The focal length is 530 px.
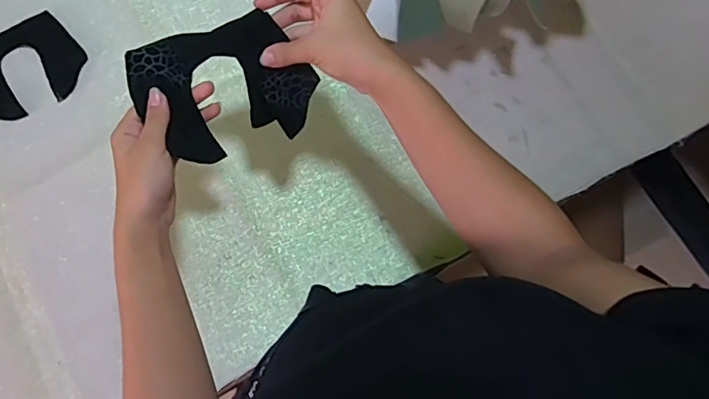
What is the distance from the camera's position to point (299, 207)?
63.7 cm

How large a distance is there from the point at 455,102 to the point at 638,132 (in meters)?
0.231

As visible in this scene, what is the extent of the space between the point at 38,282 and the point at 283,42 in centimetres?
40.2

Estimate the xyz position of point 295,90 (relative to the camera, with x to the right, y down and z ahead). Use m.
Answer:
(-0.053, -0.095, 0.449)

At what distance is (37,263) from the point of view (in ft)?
1.854

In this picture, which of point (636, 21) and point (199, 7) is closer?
point (199, 7)

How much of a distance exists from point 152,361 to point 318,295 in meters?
0.172

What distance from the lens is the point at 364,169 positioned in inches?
25.77

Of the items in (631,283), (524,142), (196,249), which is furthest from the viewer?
(524,142)

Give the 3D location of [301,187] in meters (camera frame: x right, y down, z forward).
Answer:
(-0.068, -0.015, 0.640)

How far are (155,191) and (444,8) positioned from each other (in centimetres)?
36.0

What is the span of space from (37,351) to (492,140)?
59.6 cm

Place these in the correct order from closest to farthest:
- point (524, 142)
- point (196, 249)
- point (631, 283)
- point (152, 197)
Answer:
point (631, 283) → point (152, 197) → point (196, 249) → point (524, 142)

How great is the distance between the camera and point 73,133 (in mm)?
607

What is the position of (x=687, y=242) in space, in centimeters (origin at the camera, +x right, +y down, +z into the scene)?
(84.4, 10.3, 150.8)

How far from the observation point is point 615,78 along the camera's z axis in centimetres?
73.0

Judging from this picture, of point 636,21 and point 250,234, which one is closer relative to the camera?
point 250,234

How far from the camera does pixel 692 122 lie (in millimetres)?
740

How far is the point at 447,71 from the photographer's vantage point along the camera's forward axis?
0.695 metres

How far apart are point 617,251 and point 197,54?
4.057 feet

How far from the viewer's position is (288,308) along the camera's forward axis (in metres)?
0.611

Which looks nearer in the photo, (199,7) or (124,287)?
(124,287)

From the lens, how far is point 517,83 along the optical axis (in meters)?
0.700
